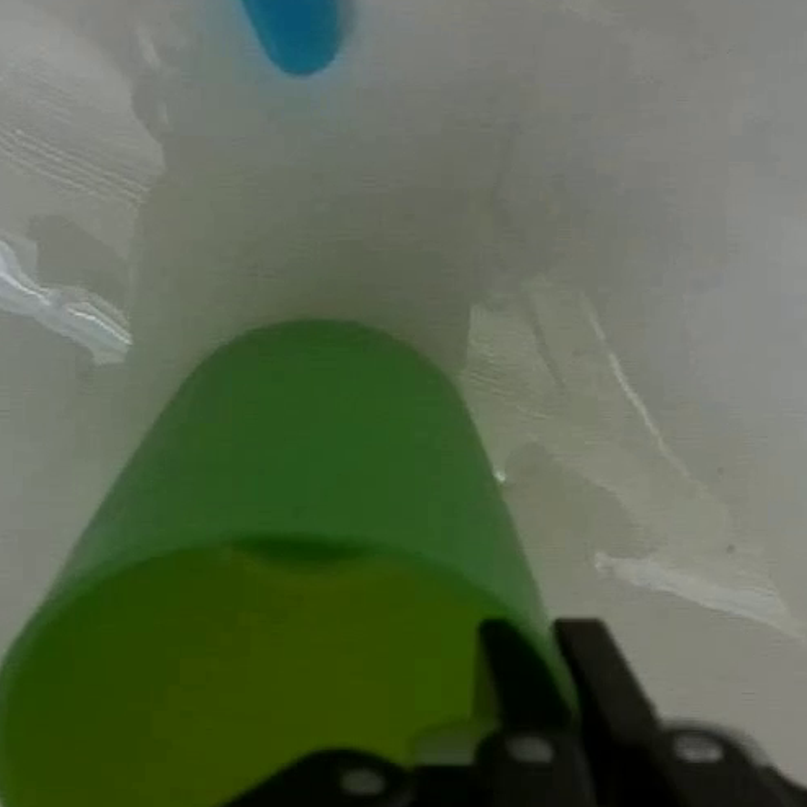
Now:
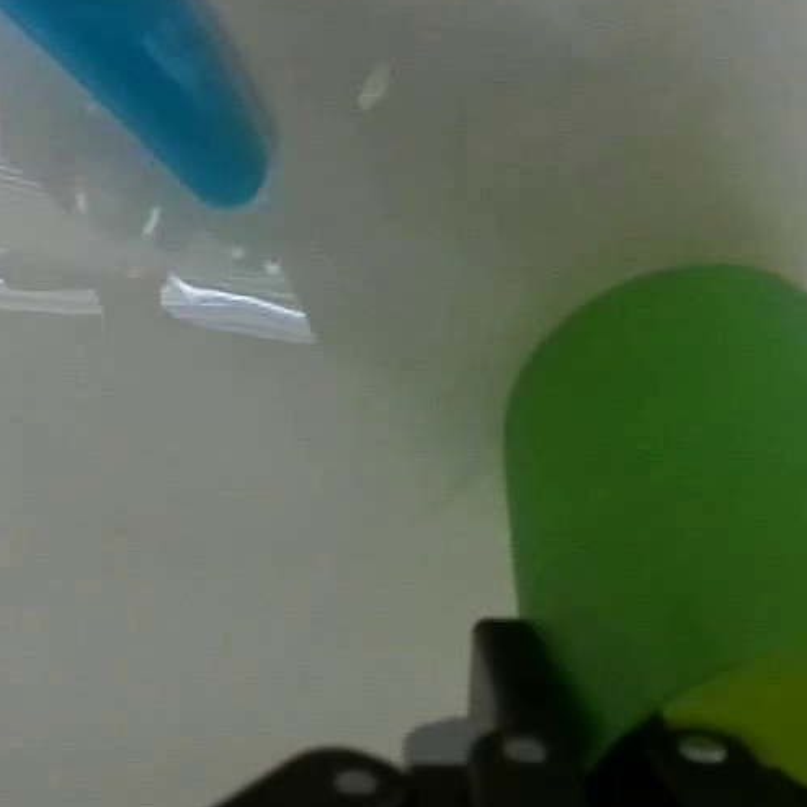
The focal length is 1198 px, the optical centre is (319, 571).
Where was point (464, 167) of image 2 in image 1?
[516, 124]
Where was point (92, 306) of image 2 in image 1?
[131, 139]
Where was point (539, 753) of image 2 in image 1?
on the gripper
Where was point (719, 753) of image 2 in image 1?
on the gripper
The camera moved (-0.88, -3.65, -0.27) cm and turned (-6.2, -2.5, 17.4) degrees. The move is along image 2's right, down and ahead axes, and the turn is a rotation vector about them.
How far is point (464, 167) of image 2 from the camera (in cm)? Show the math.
Match in image 1: (516, 124)
Lens distortion: small
With the camera's turn undone = (516, 124) rotated by (6.2, 2.5, -17.4) degrees = (409, -82)
Shift in y = -82 − 167 = -249 px
Pixels from centre = -82 − 571 = -653 px
Depth = (focal length × move down − pixels from centre × move ahead) / shift = (1198 × (-3.65) − (-653) × (-0.27)) / (-249) = (-4372.7 − 176.31) / (-249) = -4549.01 / (-249) = 18.3 cm
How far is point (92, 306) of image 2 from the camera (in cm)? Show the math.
Match in image 1: (131, 139)
Lens distortion: small
With the camera's turn undone = (131, 139) rotated by (6.2, 2.5, -17.4) degrees = (32, 65)
Shift in y = 65 − 306 = -241 px
Pixels from centre = 65 − 571 = -506 px
Depth = (focal length × move down − pixels from centre × move ahead) / shift = (1198 × (-3.65) − (-506) × (-0.27)) / (-241) = (-4372.7 − 136.62) / (-241) = -4509.32 / (-241) = 18.7 cm
